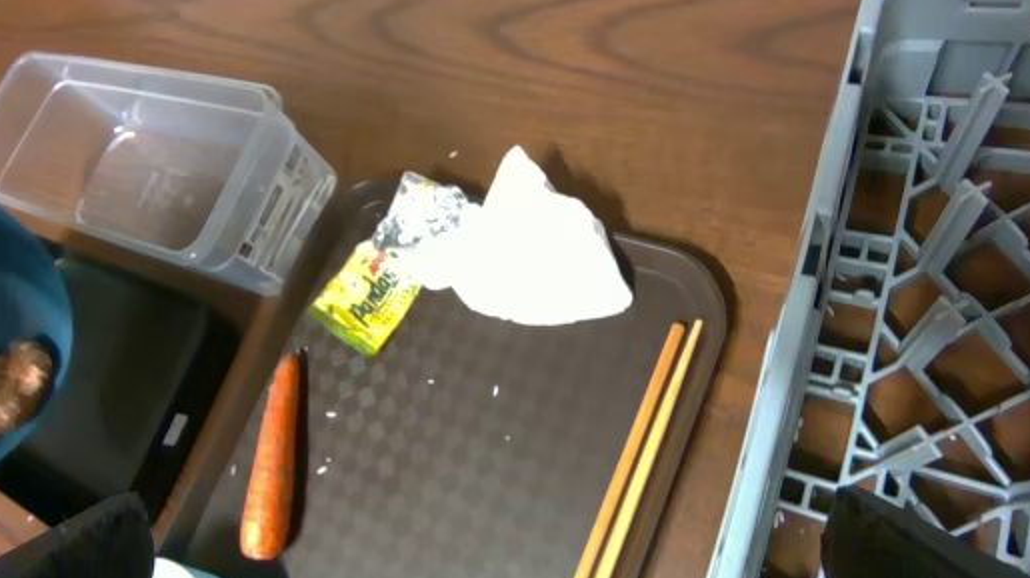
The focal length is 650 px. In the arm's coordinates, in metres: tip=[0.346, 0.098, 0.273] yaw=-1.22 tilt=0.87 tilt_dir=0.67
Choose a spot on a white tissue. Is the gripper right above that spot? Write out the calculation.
White tissue: at (525, 261)
Where the gripper would land: (682, 564)
Gap right in the image ≈ -0.073 m
Gap up in the image ≈ 0.173 m
Image right, in the arm's axes = (cos(yaw), sin(yaw)) = (cos(-1.22), sin(-1.22)) = (0.344, -0.939)
Image up, in the arm's axes = (-sin(yaw), cos(yaw)) = (0.939, 0.344)
Move = gap right × image right + gap up × image up = -0.073 × (0.344, -0.939) + 0.173 × (0.939, 0.344) = (0.137, 0.128) m
New position = tip + move = (0.346, 0.098) + (0.137, 0.128) = (0.483, 0.226) m
Distance to move = √(0.137² + 0.128²) = 0.187 m
Lined up (within 0.02 m)? 0.187 ≥ 0.02, so no
